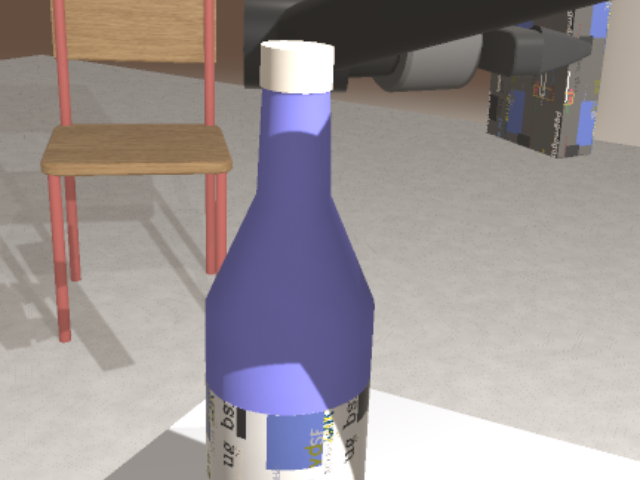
- ok so the bottle at x=294, y=331 and the spot at pixel x=206, y=101, which one is further away from the camera in this shot
- From the camera's viewpoint, the farther of the bottle at x=294, y=331 and the spot at pixel x=206, y=101 is the spot at pixel x=206, y=101.
- what depth is the spot at pixel x=110, y=329 at
- The camera is separated from the spot at pixel x=110, y=329 by 89 inches.
- which is deeper the spot at pixel x=292, y=151 or the spot at pixel x=385, y=428
- Looking at the spot at pixel x=292, y=151 and the spot at pixel x=385, y=428, the one further back is the spot at pixel x=385, y=428.
- Is the spot at pixel x=345, y=236 less than 30 inches out from the lens?
- Yes
- I want to know how far the spot at pixel x=185, y=162 is from the camera.
- Looking through the camera, the spot at pixel x=185, y=162 is about 82 inches away.
- i need the depth for the spot at pixel x=559, y=21
- Seen from the camera, the spot at pixel x=559, y=21 lies at a depth of 25 inches.
- Distance, the bottle at x=294, y=331 to the spot at pixel x=559, y=21?
- The distance from the bottle at x=294, y=331 to the spot at pixel x=559, y=21 is 16 inches.
